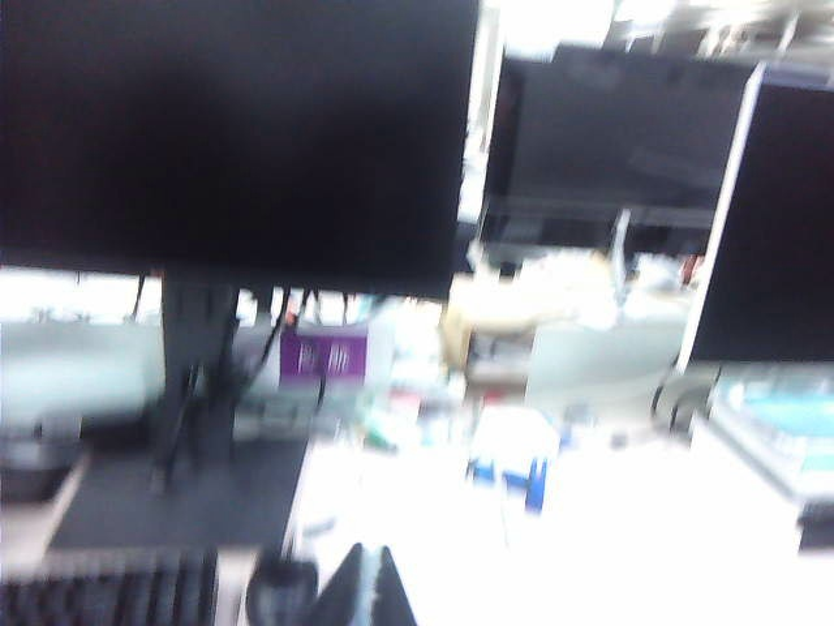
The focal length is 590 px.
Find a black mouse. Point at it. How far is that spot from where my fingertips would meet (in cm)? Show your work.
Where the fingertips would meet: at (370, 551), depth ≈ 9.5 cm
Black mouse: at (282, 587), depth ≈ 51.4 cm
Forward = object depth - fingertip depth = 51.4 - 9.5 = 41.9 cm
Right of the fingertips ≈ -11.7 cm
Down from the fingertips ≈ 19.8 cm
Distance = √(forward² + right² + down²) = √(41.9² + (-11.7)² + 19.8²) = 47.8 cm
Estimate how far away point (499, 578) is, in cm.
58.9
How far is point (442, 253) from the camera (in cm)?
54.9
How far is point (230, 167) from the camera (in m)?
0.517
